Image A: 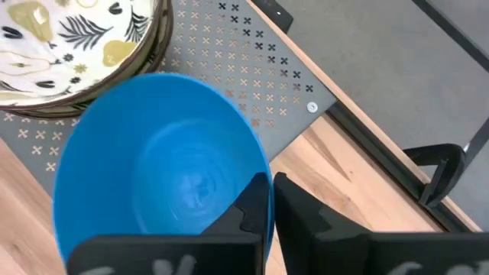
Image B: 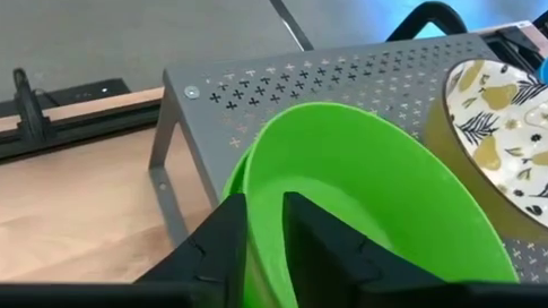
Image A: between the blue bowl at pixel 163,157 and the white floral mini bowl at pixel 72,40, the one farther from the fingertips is the white floral mini bowl.
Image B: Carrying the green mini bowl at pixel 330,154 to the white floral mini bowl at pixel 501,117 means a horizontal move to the right in the frame.
